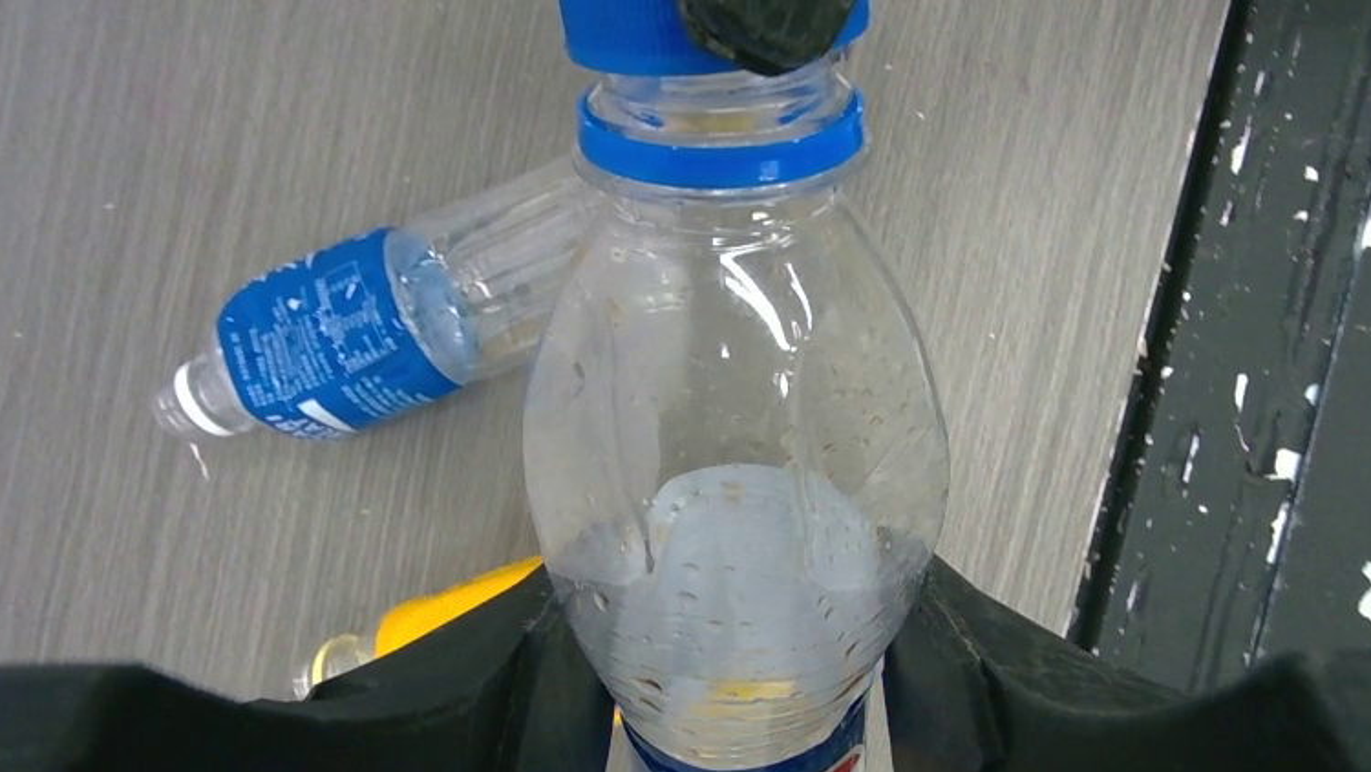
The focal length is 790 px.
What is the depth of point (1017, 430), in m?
0.32
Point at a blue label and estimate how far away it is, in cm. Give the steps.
Pixel: (331, 370)
Opposite edges: (297, 262), (362, 427)
Span in the image = √((362 − 297)² + (427 − 262)²) = 177 px
Real span ≈ 6.2 cm
Depth = focal length × real span ÷ span in the image = 790 × 6.2 ÷ 177 = 27.7 cm
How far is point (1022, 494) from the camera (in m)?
0.32
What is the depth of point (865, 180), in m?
0.32
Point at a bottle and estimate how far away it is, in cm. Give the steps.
Pixel: (403, 315)
Opposite edges: (348, 239), (414, 406)
Span in the image = √((414 − 348)² + (406 − 239)²) = 180 px
Real span ≈ 6.2 cm
Depth = focal length × real span ÷ span in the image = 790 × 6.2 ÷ 180 = 27.2 cm
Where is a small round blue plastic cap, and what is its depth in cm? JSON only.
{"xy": [627, 41], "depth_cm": 6.5}
